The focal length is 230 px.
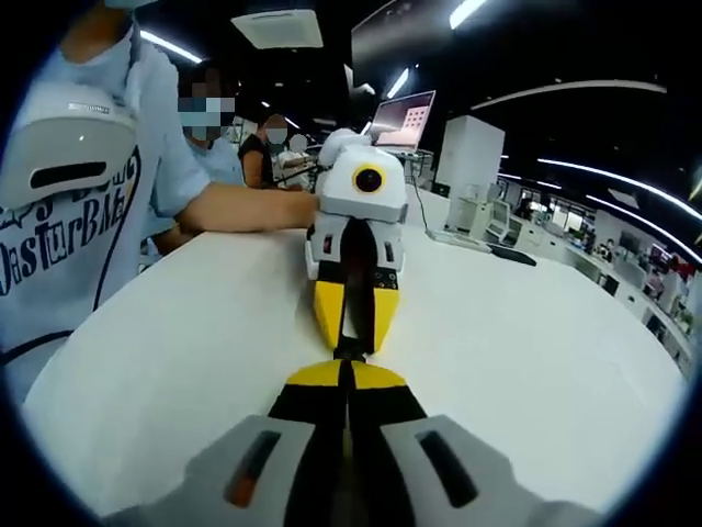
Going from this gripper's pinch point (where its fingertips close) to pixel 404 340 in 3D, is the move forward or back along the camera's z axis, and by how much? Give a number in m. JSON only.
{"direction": "forward", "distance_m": 0.039}

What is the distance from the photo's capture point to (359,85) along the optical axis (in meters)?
0.84

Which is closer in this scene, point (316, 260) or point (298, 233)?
point (316, 260)

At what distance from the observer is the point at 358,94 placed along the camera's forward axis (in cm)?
119.4

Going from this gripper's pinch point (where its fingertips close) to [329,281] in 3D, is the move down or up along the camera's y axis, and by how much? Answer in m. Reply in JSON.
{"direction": "up", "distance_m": 0.041}

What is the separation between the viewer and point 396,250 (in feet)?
0.68

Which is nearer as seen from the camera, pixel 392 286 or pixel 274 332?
pixel 274 332

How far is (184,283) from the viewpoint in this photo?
0.18m

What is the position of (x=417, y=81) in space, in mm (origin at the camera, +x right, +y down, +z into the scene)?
(1204, -3260, 3100)

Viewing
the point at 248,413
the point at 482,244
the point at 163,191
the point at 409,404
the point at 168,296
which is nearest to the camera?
the point at 409,404

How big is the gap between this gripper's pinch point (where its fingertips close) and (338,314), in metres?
0.04

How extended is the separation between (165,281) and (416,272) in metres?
0.29

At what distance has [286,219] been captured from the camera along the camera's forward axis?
31.5 cm

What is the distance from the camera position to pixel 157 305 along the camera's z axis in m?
0.14

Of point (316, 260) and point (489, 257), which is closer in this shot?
point (316, 260)

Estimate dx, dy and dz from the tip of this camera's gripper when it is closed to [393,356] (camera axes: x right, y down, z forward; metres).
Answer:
(0.018, 0.011, 0.022)

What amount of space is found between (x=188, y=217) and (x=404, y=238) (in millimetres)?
381

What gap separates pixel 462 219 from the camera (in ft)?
12.93

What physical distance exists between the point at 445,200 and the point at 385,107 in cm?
126.1

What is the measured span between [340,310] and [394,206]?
0.349 ft

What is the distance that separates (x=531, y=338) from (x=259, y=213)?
0.38 meters

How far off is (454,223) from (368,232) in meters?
4.44

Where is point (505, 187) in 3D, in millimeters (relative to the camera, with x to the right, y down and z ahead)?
(3960, -1920, 4729)

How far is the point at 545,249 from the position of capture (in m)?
1.86

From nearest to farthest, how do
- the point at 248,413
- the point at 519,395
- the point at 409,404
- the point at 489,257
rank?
the point at 409,404, the point at 248,413, the point at 519,395, the point at 489,257

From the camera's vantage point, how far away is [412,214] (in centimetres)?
191.9

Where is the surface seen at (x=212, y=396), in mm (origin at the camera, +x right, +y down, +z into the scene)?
(-75, 73, 92)
